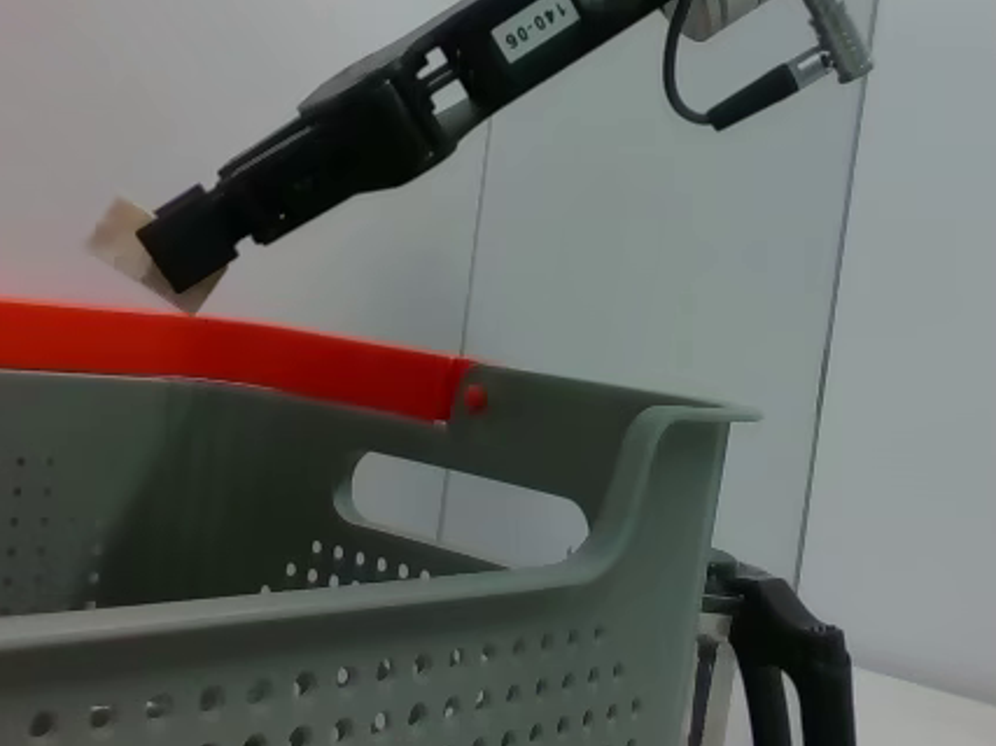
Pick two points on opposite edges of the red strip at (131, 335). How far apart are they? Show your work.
Actual size ≈ 2.2 cm
Edges: (128, 373), (134, 313)
Apparent size = √((134 - 128)² + (373 - 313)²) = 60 px
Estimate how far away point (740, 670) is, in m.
0.540
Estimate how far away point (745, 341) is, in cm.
87.4
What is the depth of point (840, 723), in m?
0.511
